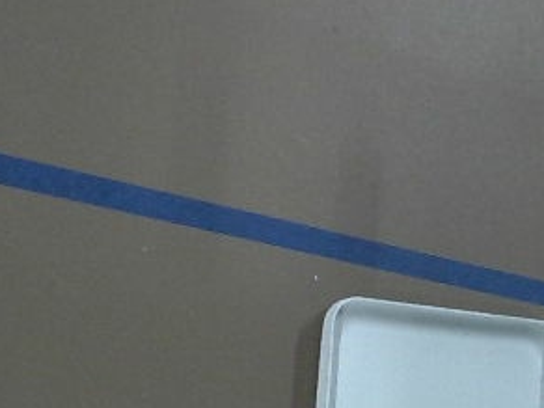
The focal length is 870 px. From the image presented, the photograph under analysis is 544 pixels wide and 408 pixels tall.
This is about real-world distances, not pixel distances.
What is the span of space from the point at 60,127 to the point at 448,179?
15.0 cm

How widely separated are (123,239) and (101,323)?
0.029 meters

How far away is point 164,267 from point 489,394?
13.6 cm

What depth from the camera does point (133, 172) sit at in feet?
0.976

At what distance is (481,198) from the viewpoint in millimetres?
347

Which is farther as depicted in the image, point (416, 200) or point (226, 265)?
point (416, 200)

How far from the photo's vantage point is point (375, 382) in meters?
0.315

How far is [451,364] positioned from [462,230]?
2.10 inches

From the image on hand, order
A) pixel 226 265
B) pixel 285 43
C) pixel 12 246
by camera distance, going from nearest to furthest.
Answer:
pixel 12 246 → pixel 226 265 → pixel 285 43

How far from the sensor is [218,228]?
0.305 meters

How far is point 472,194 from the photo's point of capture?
34.6 centimetres

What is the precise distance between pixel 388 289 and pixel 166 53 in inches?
4.67

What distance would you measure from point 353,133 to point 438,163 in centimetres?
3.8

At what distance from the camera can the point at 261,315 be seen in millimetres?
306

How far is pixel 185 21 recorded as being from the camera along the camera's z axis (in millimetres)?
313

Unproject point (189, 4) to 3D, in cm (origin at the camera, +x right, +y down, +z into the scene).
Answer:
(-3.0, -7.1, 31.5)

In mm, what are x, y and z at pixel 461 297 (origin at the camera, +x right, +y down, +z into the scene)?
(74, 36, 336)

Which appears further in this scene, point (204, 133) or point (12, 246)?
point (204, 133)

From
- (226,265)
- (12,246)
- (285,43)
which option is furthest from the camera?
(285,43)

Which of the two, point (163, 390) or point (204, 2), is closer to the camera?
point (163, 390)

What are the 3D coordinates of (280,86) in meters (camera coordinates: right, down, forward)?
(0.003, -0.043, 0.323)

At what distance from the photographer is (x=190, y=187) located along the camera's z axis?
304 millimetres

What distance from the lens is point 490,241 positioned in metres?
0.346
